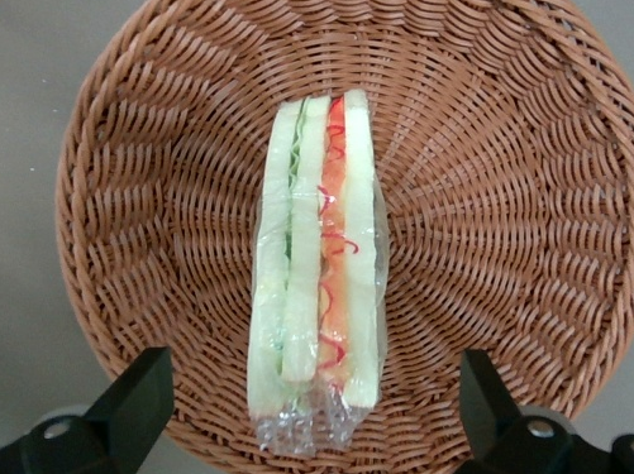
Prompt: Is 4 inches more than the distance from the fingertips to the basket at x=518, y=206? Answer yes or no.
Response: No.

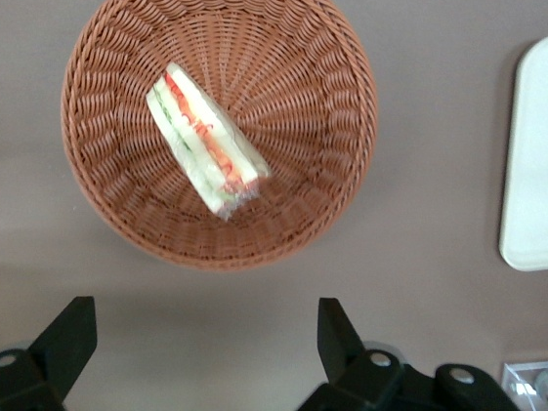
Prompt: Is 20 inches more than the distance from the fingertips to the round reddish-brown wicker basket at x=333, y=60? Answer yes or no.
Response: Yes.

